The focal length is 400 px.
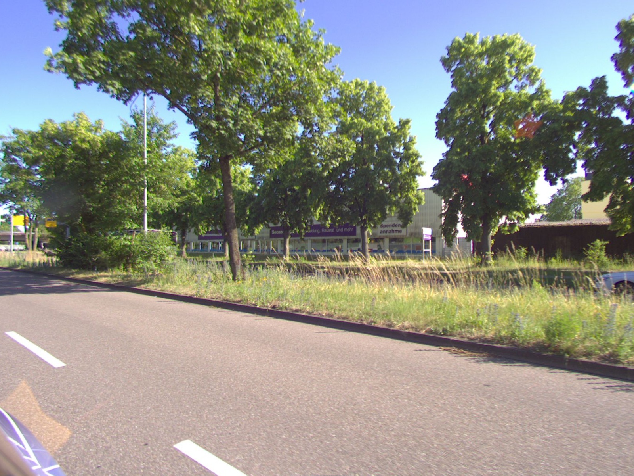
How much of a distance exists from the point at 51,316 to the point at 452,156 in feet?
75.5

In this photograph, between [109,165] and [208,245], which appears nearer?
[109,165]

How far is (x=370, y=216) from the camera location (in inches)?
1249

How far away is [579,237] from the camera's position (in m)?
29.5

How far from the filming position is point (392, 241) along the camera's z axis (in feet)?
139

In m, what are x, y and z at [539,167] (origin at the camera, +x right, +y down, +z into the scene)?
(14.35, -4.37, 24.85)

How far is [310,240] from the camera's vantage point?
4924 cm

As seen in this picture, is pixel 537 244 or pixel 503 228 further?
pixel 537 244

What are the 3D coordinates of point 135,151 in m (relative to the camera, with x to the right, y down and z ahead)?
(-8.31, -3.84, 18.47)

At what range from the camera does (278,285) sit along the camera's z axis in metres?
11.1

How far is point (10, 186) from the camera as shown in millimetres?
29363

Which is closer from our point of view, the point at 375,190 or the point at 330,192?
the point at 375,190

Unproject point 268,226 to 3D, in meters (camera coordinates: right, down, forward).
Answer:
(-5.26, -1.20, 43.60)

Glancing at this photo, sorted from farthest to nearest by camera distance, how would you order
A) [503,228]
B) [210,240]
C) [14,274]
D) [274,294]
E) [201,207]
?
1. [210,240]
2. [201,207]
3. [503,228]
4. [14,274]
5. [274,294]

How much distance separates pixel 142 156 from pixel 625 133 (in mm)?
23995

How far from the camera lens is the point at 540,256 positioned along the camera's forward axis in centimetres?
3077

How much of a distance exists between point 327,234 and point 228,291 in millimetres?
37336

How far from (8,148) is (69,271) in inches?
791

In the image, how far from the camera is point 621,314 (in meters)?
4.89

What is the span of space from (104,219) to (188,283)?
8373mm

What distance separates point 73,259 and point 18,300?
9081 millimetres

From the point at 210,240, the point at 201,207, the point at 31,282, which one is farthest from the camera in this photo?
the point at 210,240

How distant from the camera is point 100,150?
20378 millimetres
